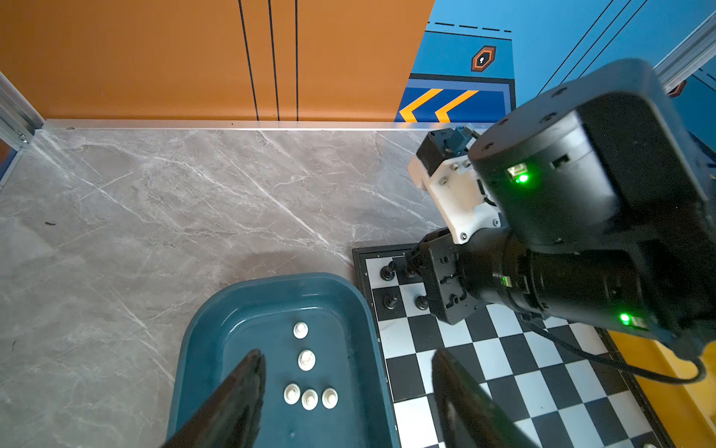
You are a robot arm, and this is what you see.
Q: Tell me the distance from the viewpoint to the surface at (175, 298).
A: 28.1 cm
Q: Looking at this photo, is the surface at (55, 92) farther from the camera than the surface at (424, 374)? Reply YES or NO.
A: YES
Q: What depth would a depth sensor at the camera report for the surface at (405, 310)?
A: 29.5 cm
Q: Taking depth into account, what's the distance between the surface at (448, 411) and the surface at (446, 189)?
A: 17.0 cm
Q: Distance of the surface at (448, 411) from the lens?
A: 8.0 cm
